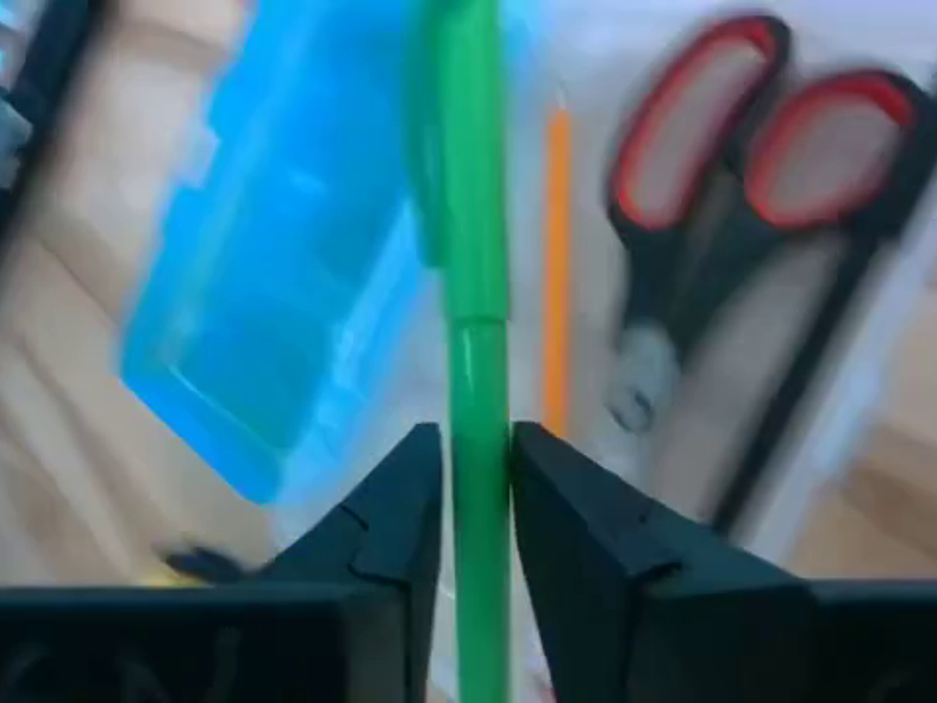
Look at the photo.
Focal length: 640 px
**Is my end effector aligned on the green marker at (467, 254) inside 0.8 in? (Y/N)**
N

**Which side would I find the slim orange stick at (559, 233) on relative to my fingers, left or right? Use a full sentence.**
Compared with the jaws, the slim orange stick at (559, 233) is off to the right.

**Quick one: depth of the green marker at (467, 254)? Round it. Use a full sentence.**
Relative to the camera, the green marker at (467, 254) sits at a depth of 4 in.

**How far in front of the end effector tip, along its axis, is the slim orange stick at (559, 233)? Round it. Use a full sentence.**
The approach depth from the fingertips to the slim orange stick at (559, 233) is about 4 in.

